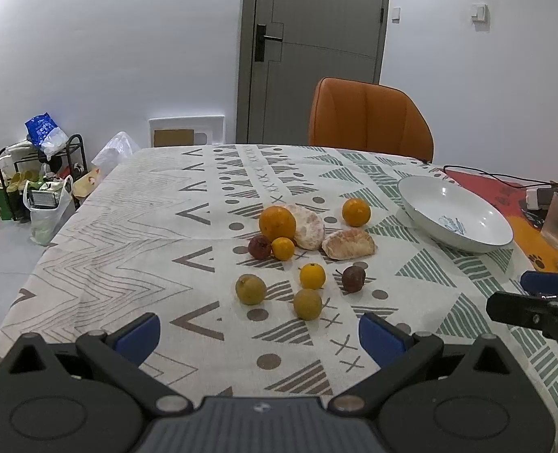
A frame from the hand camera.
<question>How far does the patterned tablecloth at 110,232 lie from the point of view of this shot? No need to be exact. Tell me briefly.</question>
<answer>I'd say 0.33 m.</answer>
<question>depth check: the orange chair at 369,119 beyond the white bowl at 487,216? (Y/N)</question>
<answer>Y.</answer>
<question>Is pixel 442,182 less than 1 m from the camera? (Y/N)</question>
<answer>Y.</answer>
